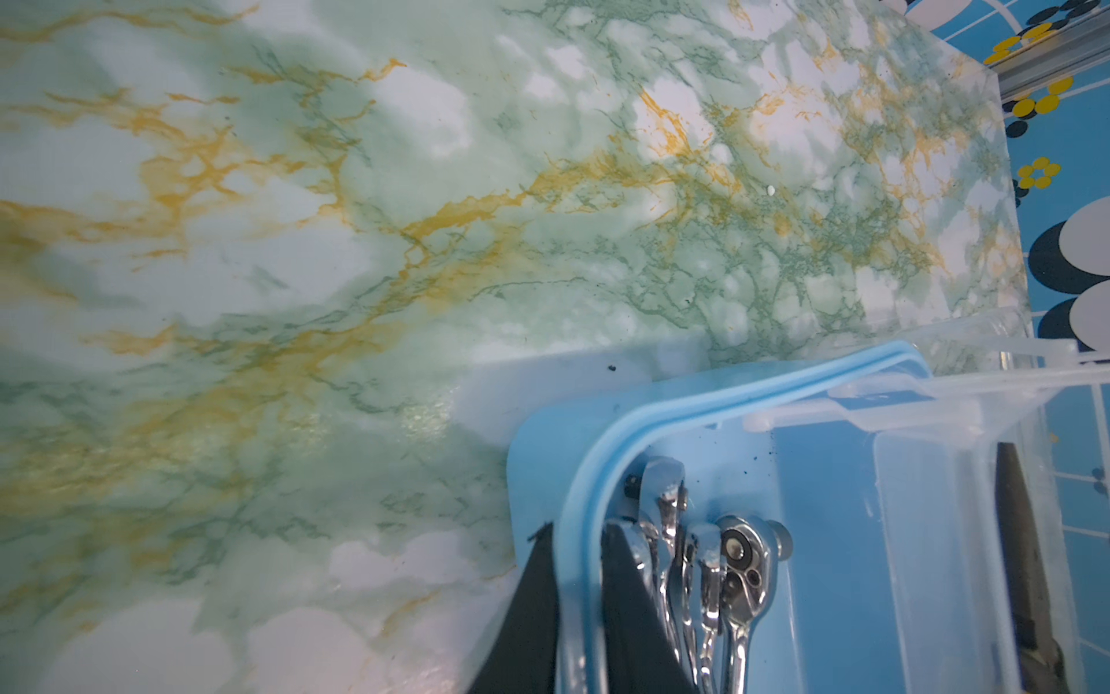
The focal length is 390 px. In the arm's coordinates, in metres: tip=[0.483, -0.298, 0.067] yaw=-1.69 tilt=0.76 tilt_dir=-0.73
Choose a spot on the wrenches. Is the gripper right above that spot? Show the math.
Wrenches: at (739, 558)
Spot straight below the gripper: (514, 497)
Offset right in the picture ≈ 0.089 m
Offset up in the picture ≈ -0.031 m
Picture right, in the arm's axes = (cos(yaw), sin(yaw)) = (cos(-1.69), sin(-1.69)) = (-0.119, -0.993)
Picture up, in the arm's axes = (-sin(yaw), cos(yaw)) = (0.993, -0.119)
Move = offset right · picture right + offset up · picture up = 0.089 · (-0.119, -0.993) + (-0.031) · (0.993, -0.119) = (-0.041, -0.085) m
Goal = tip + move = (0.483, -0.298) + (-0.041, -0.085) = (0.442, -0.383) m
Length of the move = √((-0.041)² + (-0.085)²) = 0.094 m
Lined up (within 0.02 m)? 0.094 ≥ 0.02, so no
